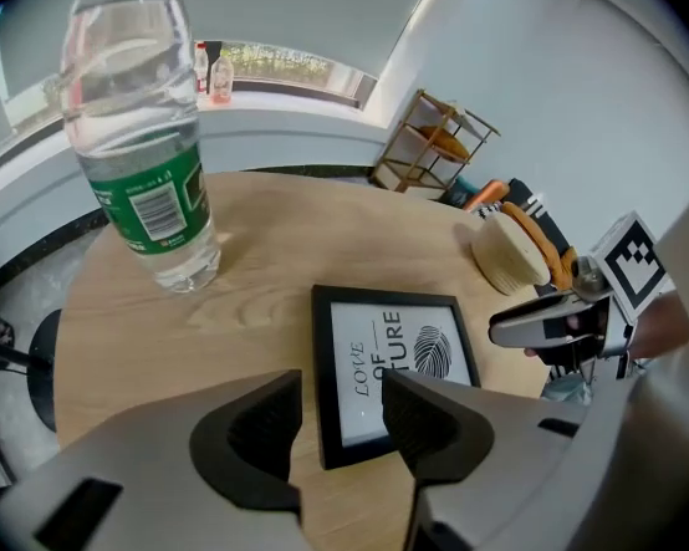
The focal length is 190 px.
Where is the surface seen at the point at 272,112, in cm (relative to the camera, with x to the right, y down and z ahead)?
(-31.5, -71.9, 65.9)

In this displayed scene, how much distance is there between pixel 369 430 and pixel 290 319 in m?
0.133

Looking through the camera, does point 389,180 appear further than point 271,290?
Yes

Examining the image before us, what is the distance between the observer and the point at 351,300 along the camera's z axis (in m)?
0.208

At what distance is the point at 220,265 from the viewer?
176 mm

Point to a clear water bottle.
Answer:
(143, 164)

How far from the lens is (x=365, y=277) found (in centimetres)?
23.3

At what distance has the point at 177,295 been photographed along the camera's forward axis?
14.5 centimetres

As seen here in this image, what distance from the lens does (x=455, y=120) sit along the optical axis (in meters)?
1.128

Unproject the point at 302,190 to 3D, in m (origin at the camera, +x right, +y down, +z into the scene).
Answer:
(-0.064, -0.130, 0.275)

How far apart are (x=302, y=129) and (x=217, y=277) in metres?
0.993

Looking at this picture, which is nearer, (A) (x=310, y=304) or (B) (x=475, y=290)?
(A) (x=310, y=304)

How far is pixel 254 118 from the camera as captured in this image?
25.15 inches

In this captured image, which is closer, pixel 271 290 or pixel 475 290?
pixel 271 290

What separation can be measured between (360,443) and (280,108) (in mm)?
1100

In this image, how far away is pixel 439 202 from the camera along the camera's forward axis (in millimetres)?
1831

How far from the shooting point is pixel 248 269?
0.607 feet

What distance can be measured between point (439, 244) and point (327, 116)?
0.946m
